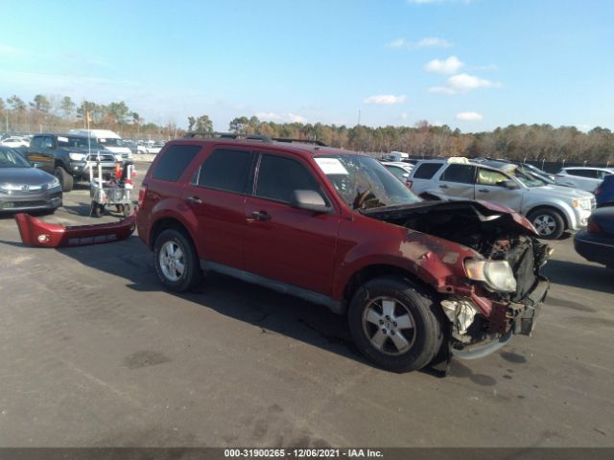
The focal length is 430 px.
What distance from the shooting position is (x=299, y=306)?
5.10m

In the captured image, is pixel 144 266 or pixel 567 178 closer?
pixel 144 266

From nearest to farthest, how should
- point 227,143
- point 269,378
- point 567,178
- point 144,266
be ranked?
point 269,378 < point 227,143 < point 144,266 < point 567,178

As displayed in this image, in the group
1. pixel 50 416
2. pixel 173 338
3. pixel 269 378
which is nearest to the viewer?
pixel 50 416

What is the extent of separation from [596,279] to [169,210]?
22.0 ft

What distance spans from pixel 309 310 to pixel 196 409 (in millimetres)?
2115

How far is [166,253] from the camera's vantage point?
215 inches

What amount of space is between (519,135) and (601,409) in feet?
209

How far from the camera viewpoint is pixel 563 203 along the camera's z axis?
10.2m

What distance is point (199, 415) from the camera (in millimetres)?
2980

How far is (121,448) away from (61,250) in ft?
17.8

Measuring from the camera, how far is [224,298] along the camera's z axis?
5.24 meters

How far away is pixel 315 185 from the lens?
4.22 metres

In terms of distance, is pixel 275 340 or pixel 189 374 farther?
pixel 275 340

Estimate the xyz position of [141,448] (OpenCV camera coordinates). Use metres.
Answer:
(-1.01, 1.34, 2.64)

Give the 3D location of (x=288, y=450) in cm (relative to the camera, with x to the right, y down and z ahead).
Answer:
(-12, 137, 268)

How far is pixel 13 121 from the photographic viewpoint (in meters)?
61.9

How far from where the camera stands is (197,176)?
17.1 ft

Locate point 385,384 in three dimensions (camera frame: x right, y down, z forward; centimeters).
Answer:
(63, 124, 348)

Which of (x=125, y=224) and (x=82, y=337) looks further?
(x=125, y=224)

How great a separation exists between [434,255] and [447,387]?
1.07m

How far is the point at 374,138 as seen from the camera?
78.0 meters

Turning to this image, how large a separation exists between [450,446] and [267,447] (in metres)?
1.17
